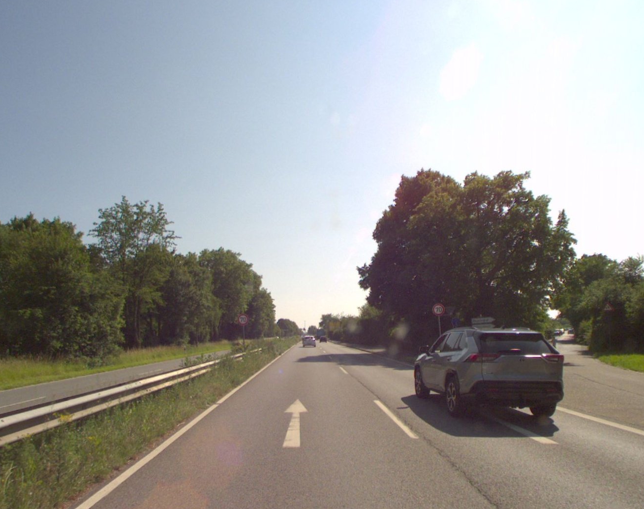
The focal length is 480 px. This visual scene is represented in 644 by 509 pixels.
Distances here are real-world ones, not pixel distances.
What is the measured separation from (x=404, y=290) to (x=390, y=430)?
32.8 metres

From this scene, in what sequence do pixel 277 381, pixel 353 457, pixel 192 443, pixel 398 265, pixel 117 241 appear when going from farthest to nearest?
pixel 117 241, pixel 398 265, pixel 277 381, pixel 192 443, pixel 353 457

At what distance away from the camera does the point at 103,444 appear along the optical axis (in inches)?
213

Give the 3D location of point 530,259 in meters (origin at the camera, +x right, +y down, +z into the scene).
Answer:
(13.19, 0.47, 31.38)

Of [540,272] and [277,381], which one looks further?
[540,272]

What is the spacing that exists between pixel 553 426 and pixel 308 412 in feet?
14.4

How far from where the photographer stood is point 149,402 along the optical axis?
843 cm

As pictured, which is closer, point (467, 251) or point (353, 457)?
point (353, 457)

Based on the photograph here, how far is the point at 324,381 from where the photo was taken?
1546cm

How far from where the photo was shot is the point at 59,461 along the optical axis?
4808 mm

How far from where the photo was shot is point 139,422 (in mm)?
6945

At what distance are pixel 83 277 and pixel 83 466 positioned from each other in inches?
1089

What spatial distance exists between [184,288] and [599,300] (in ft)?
138

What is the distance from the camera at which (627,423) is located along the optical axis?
26.8ft

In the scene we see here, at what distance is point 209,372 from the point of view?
12.7m

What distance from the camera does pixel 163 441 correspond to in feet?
22.3

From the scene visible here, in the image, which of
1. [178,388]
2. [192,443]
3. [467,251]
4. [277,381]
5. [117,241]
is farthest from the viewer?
[117,241]

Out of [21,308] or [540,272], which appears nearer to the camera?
[21,308]

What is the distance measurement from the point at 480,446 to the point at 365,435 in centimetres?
166

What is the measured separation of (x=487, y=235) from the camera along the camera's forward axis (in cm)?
3614

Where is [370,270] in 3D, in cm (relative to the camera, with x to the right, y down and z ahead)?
(387, 139, 4017)

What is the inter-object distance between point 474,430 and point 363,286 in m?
34.3

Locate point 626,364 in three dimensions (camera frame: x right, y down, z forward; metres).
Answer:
(15.24, 5.51, 24.16)
